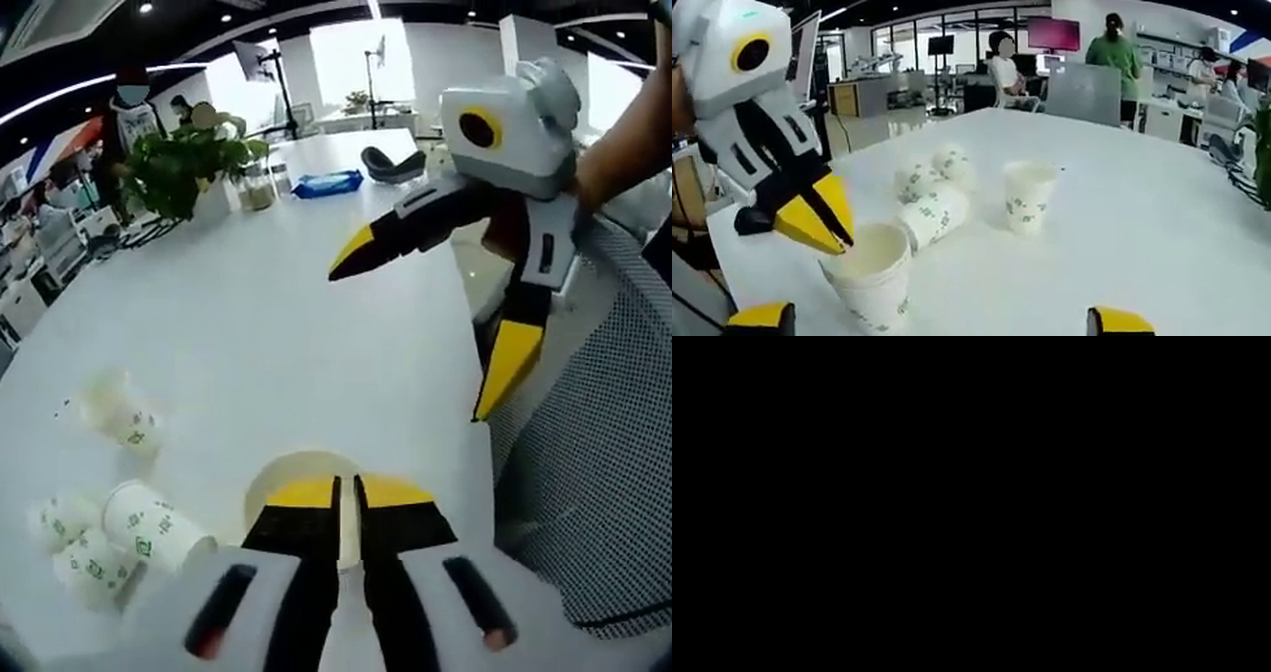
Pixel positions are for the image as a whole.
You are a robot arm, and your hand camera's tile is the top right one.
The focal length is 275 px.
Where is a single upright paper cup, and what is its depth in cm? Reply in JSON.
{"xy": [1025, 196], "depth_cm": 33.0}
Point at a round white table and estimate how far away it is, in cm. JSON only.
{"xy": [1146, 272], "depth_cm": 25.4}
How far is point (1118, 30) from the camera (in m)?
1.714
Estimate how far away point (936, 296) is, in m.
0.268
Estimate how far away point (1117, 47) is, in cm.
176.3
